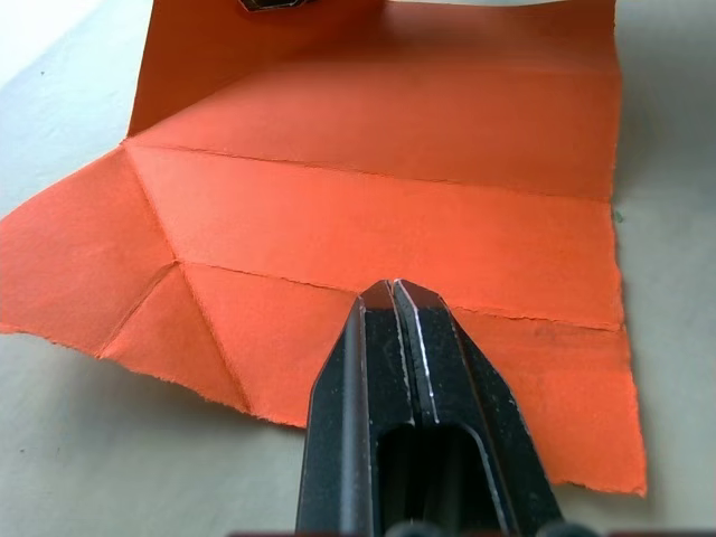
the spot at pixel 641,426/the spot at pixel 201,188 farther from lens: The spot at pixel 201,188.
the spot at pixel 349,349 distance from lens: 6.8 cm.
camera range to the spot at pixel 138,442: 8.8 cm.
